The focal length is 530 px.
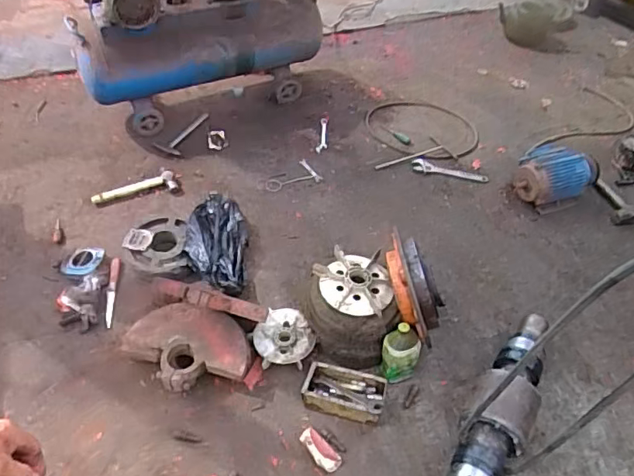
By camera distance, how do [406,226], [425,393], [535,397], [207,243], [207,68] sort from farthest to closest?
[207,68] → [406,226] → [207,243] → [425,393] → [535,397]

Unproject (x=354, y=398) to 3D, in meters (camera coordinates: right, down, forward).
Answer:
(0.099, 0.423, 1.399)

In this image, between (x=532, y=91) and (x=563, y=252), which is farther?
(x=532, y=91)

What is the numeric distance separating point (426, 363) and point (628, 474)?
1.890 ft

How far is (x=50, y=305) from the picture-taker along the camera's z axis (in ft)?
5.276

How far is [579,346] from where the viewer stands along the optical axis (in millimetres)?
1633

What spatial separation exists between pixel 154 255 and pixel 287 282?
1.419 ft

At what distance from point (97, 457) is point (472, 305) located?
3.787ft

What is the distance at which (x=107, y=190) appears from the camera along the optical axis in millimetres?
1933

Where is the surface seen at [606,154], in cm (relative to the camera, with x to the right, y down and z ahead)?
(125.0, -36.0, 229.8)

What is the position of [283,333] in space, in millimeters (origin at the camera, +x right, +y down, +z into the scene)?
(-97, 277, 1539)

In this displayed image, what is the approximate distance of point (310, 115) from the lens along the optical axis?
2289 mm

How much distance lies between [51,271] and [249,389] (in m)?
0.747

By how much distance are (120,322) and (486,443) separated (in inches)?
41.63

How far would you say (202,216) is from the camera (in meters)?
1.842

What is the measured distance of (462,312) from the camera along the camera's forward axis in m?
1.679

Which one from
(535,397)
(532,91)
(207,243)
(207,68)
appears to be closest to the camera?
(535,397)

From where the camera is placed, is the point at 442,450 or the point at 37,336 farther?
the point at 37,336

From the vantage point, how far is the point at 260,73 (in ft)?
7.581

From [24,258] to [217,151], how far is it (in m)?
0.786

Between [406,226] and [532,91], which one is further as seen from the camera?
[532,91]

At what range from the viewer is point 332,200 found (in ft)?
6.407

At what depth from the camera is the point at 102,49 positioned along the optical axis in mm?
1982
